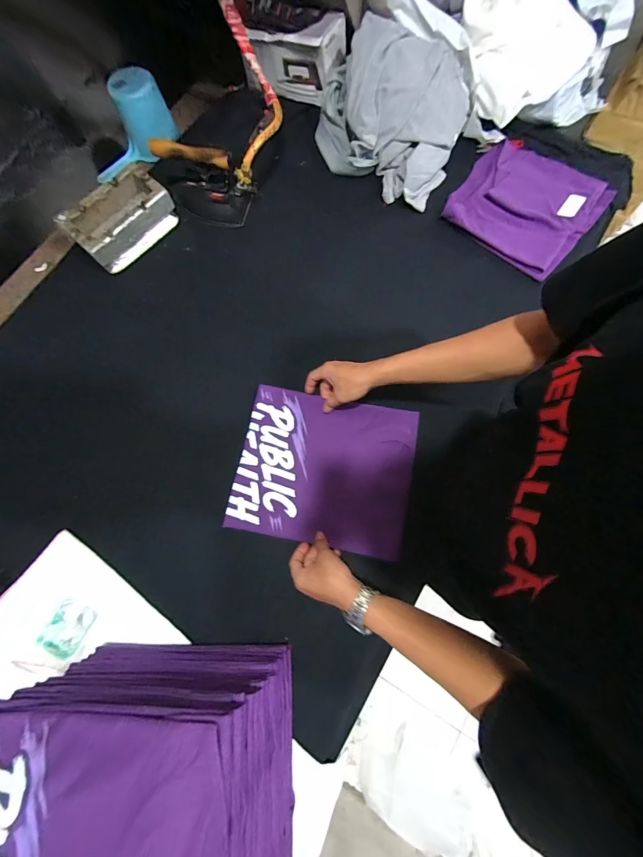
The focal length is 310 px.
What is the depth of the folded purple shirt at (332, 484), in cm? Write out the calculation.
Opposite edges: (239, 459), (409, 494)
Real size ≈ 33.1 cm
Apparent size = sqrt((409 - 239)^2 + (494 - 459)^2) = 174 px
Distance = focal length * real size / apparent size = 310 * 33.1 / 174 = 59.0 cm
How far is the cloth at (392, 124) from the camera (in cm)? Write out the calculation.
Opposite edges: (446, 42), (383, 201)
Real size ≈ 38.4 cm
Apparent size = sqrt((446 - 383)^2 + (201 - 42)^2) = 171 px
Distance = focal length * real size / apparent size = 310 * 38.4 / 171 = 69.6 cm
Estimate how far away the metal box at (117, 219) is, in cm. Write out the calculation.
Opposite edges: (82, 249), (163, 188)
Real size ≈ 23.5 cm
Apparent size = sqrt((163 - 82)^2 + (249 - 188)^2) = 101 px
Distance = focal length * real size / apparent size = 310 * 23.5 / 101 = 72.1 cm
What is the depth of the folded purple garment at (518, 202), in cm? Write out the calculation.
Opposite edges: (475, 161), (582, 237)
Real size ≈ 29.8 cm
Apparent size = sqrt((582 - 475)^2 + (237 - 161)^2) = 131 px
Distance = focal length * real size / apparent size = 310 * 29.8 / 131 = 70.5 cm
